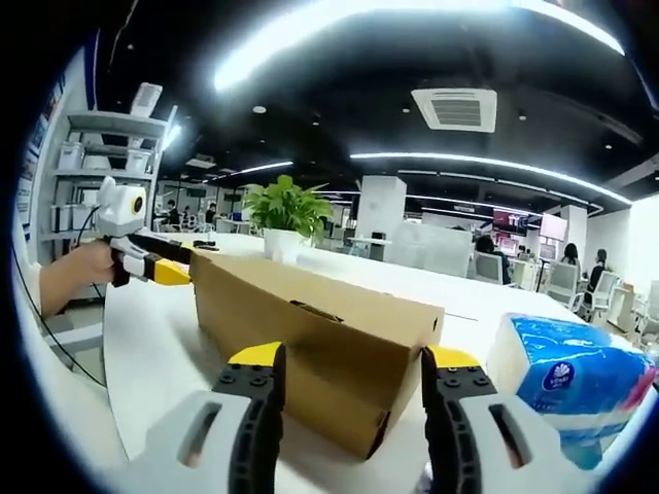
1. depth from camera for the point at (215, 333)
Roughly 0.21 m.
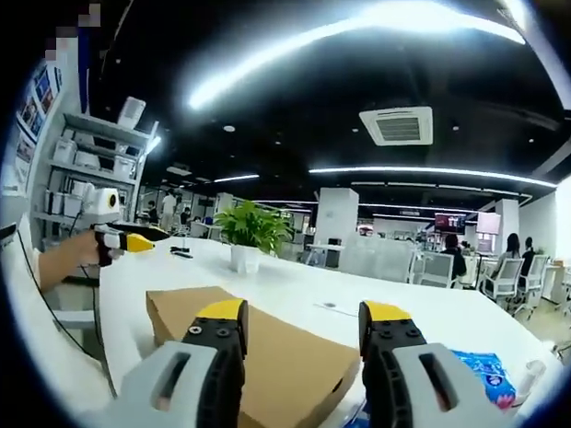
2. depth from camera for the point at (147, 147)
Roughly 1.69 m.
